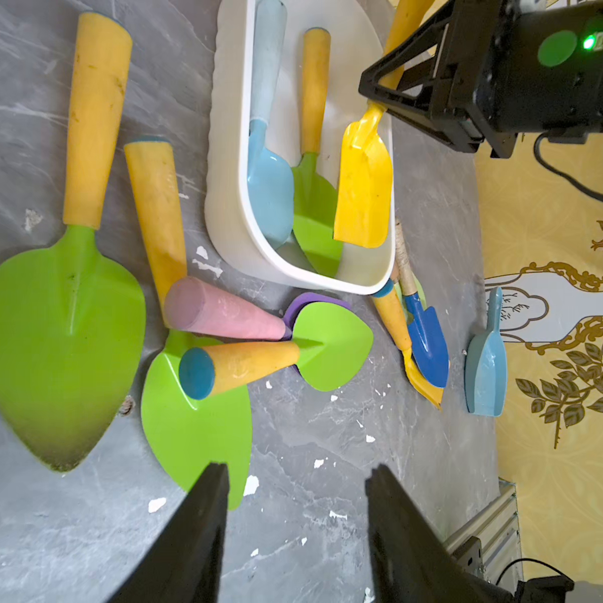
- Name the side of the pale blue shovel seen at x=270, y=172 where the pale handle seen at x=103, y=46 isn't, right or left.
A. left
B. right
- B
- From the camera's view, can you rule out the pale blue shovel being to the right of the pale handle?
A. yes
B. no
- B
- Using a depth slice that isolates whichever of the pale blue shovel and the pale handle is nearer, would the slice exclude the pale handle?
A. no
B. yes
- A
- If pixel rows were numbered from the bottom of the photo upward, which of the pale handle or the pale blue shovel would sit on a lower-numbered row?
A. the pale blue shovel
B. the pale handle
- A
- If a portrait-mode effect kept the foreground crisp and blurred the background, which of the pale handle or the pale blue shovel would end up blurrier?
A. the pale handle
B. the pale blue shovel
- B
